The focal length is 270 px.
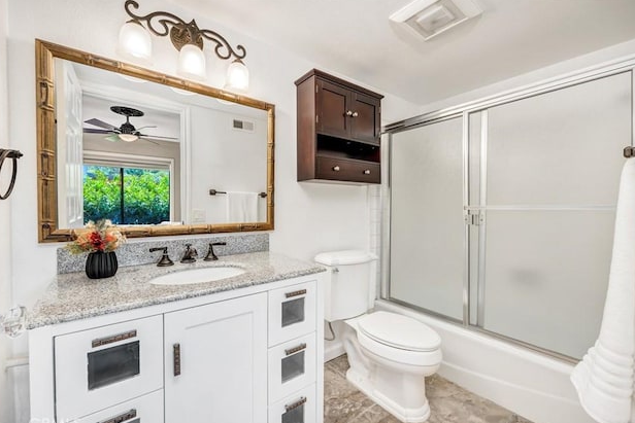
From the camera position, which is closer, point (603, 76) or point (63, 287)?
point (63, 287)

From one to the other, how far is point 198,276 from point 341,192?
1.22m

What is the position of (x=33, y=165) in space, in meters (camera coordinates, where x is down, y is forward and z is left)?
(-0.19, 1.08, 1.14)

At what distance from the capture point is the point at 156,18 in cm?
136

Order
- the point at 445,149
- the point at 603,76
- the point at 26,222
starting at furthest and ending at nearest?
the point at 445,149 > the point at 603,76 > the point at 26,222

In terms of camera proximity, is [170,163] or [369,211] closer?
[170,163]

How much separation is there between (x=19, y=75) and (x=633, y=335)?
2426mm

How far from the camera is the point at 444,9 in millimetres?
1408

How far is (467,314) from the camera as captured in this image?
6.13 feet

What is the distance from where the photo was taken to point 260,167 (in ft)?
5.55

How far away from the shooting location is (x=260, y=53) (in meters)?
1.71

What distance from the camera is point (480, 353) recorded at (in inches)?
67.3

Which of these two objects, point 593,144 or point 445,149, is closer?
point 593,144

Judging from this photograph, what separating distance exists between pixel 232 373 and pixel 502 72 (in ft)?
8.66

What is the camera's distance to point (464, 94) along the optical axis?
2482 mm

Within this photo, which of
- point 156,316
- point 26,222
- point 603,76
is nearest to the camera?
point 156,316

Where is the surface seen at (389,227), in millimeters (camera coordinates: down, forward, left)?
(146, 2390, -627)

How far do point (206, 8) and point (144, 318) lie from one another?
1539mm

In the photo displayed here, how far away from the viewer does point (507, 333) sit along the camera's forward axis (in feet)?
5.56

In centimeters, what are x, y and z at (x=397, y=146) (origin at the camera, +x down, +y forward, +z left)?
(-56, 235, -69)

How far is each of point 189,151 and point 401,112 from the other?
6.50 ft

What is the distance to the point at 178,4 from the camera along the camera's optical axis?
141cm

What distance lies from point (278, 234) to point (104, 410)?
3.76 feet
